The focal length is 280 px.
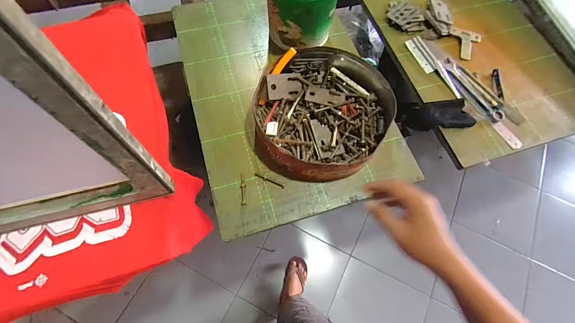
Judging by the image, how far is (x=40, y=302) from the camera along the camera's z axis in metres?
0.441

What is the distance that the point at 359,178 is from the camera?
54.8 centimetres

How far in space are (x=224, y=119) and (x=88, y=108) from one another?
0.314 m

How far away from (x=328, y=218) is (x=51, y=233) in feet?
3.751

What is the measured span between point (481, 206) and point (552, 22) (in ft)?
3.430

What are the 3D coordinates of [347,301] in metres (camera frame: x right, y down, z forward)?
(0.284, 0.667, 1.347)

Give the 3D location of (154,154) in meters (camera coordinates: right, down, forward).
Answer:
(-0.256, -0.014, 0.544)

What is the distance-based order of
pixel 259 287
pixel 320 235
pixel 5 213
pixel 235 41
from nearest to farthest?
pixel 5 213 → pixel 235 41 → pixel 259 287 → pixel 320 235

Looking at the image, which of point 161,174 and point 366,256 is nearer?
point 161,174

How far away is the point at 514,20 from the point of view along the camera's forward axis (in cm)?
74.3

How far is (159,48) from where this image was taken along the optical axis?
1350 millimetres

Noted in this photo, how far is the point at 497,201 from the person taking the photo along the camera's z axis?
138.7 centimetres

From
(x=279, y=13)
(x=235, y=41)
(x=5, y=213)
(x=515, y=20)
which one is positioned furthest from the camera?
(x=515, y=20)

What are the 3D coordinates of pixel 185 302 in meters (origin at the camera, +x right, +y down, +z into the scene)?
(-0.462, 0.640, 1.286)

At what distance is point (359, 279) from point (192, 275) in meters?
0.787

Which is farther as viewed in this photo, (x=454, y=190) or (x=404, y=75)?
(x=454, y=190)

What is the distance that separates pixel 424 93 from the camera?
0.633 m

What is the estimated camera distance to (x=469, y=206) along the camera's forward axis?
5.032 ft

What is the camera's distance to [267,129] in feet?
1.823

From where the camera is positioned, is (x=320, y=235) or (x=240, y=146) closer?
(x=240, y=146)

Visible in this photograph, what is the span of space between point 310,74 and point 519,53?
0.579 m

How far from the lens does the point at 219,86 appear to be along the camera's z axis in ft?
2.026

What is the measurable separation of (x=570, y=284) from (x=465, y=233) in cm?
44.9
